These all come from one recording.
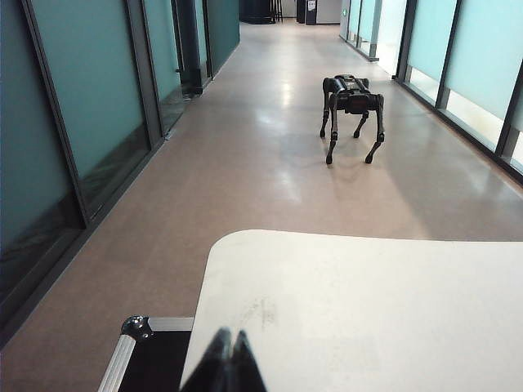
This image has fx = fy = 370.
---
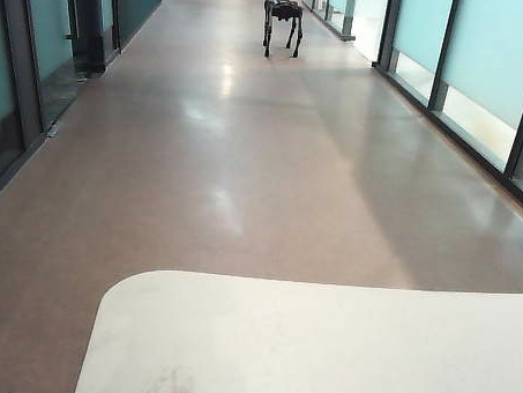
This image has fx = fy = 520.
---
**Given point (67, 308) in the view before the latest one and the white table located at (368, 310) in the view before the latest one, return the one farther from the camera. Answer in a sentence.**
Point (67, 308) in the view before the latest one sits farther back.

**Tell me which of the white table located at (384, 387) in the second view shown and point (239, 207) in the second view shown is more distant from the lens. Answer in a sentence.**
Point (239, 207) in the second view shown is more distant.

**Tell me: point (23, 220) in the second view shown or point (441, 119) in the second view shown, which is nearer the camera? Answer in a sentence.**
Point (23, 220) in the second view shown is nearer.

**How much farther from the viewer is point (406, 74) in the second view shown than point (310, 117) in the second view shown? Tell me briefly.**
65 cm.

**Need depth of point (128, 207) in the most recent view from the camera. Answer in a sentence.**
It's about 215 cm away.

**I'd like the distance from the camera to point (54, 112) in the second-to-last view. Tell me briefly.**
About 158 cm from the camera.

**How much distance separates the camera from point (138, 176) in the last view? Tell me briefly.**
Depth: 244 cm.

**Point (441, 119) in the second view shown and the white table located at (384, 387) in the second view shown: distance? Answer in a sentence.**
They're about 326 cm apart.

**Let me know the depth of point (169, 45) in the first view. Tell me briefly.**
About 343 cm from the camera.

